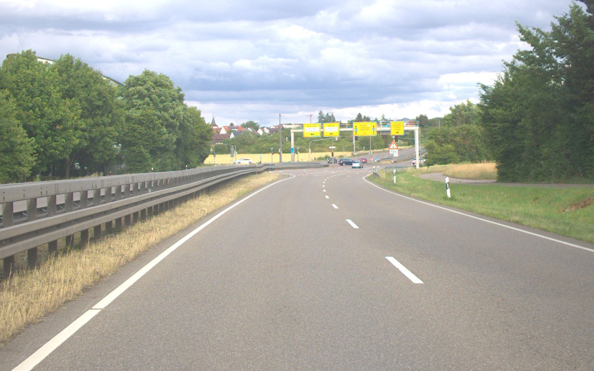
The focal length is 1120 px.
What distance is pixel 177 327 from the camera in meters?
10.4

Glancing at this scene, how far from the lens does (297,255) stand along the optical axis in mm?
18122

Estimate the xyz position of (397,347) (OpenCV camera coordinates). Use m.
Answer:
(0.83, 1.34, 9.31)

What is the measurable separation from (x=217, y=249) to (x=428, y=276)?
5254 mm

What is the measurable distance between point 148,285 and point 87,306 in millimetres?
1924

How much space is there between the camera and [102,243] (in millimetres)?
19274

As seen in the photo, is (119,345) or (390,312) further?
(390,312)

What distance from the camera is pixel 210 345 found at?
926cm

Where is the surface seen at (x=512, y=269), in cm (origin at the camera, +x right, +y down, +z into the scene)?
(305, 118, 1583)

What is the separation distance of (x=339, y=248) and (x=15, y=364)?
1175cm

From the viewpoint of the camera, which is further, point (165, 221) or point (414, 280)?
point (165, 221)

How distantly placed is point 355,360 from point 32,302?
12.7 feet

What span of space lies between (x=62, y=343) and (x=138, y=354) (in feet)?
2.76

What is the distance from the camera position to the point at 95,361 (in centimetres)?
857

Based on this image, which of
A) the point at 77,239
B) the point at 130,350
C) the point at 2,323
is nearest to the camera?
the point at 130,350

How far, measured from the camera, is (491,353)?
29.3 ft

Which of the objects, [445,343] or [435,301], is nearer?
[445,343]

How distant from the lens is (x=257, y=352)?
8982 millimetres

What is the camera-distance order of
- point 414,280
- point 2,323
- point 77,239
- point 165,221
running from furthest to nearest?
point 165,221 → point 77,239 → point 414,280 → point 2,323

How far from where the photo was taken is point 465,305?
1186cm

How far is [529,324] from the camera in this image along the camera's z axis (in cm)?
1054

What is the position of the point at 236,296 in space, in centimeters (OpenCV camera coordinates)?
(-68, 124, 1260)

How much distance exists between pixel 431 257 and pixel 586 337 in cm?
813
